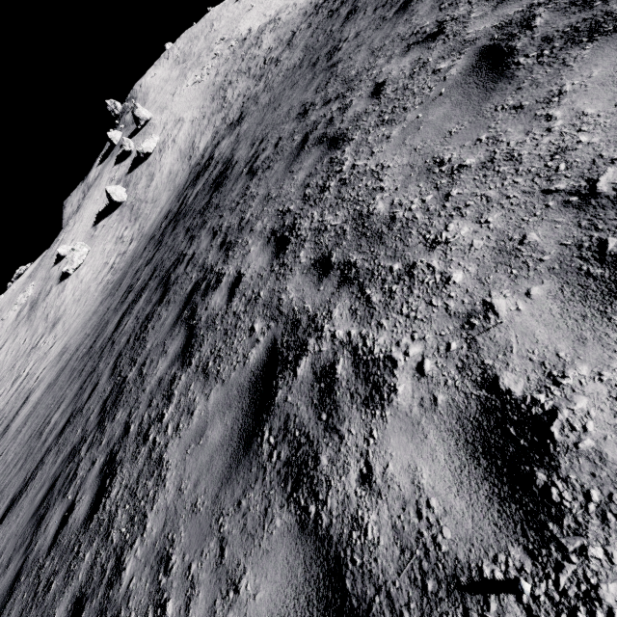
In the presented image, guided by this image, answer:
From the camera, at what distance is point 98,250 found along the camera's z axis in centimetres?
3341

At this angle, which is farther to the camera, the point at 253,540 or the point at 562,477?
the point at 253,540

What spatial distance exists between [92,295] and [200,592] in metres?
32.0

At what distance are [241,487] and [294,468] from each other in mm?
546

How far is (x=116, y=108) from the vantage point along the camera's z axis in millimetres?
67062

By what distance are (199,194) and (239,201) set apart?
855 cm

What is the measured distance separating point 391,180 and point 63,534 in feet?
20.1

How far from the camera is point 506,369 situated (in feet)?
5.14

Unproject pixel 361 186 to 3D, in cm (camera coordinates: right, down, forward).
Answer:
(63, -146, 370)

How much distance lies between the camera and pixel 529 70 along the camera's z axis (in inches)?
108

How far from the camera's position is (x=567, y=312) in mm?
1524

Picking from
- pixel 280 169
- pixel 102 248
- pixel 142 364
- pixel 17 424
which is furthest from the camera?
pixel 102 248

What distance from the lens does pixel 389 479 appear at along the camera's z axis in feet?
5.41

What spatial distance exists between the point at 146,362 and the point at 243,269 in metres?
2.81

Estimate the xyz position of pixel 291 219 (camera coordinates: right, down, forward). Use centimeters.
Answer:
(-26, -135, 467)

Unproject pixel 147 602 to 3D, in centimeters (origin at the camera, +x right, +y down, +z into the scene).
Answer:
(-123, 224, 235)

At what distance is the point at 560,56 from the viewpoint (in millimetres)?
2574

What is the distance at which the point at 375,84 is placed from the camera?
548cm

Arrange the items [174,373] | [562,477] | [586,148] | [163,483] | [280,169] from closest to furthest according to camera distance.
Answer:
1. [562,477]
2. [586,148]
3. [163,483]
4. [174,373]
5. [280,169]

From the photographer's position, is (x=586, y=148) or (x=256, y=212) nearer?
(x=586, y=148)

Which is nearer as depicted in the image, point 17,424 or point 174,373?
point 174,373

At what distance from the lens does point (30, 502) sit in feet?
20.1

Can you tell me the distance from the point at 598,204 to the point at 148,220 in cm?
3279
